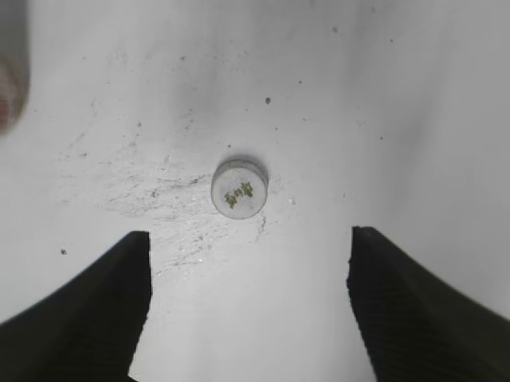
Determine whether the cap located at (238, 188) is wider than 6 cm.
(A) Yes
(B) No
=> B
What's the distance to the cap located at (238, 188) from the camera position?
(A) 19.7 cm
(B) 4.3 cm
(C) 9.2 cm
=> A
